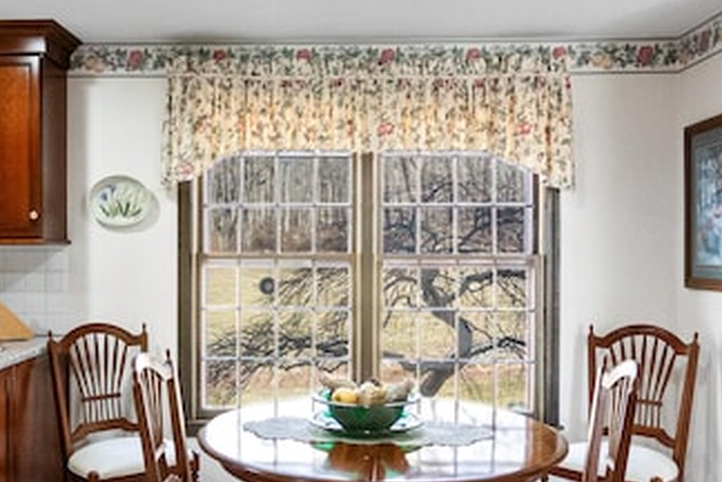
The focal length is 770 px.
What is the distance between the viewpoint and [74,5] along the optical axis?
10.4ft

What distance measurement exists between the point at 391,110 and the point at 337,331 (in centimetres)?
112

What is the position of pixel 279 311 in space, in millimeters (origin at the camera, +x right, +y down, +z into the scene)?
(-416, 356, 3848)

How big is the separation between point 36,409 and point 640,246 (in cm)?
295

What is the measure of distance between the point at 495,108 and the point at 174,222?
1.65 m

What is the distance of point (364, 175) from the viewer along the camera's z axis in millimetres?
3843

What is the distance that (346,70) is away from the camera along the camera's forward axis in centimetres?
374

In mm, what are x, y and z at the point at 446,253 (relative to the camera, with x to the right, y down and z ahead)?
(420, 65, 3888)

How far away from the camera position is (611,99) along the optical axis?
3.86m

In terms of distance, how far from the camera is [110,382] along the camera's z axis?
3.61 meters

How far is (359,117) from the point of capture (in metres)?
3.73

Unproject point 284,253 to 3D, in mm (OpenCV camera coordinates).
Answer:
(-392, 64, 3843)

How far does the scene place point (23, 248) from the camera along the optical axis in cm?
372

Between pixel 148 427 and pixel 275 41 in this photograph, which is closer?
pixel 148 427

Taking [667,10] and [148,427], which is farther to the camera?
[667,10]

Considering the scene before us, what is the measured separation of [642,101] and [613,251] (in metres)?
0.73

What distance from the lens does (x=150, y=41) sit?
369 centimetres

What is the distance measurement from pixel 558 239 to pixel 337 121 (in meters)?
1.22

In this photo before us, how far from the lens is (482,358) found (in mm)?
3886

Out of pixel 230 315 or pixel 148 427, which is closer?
pixel 148 427

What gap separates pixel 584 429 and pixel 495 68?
180 cm
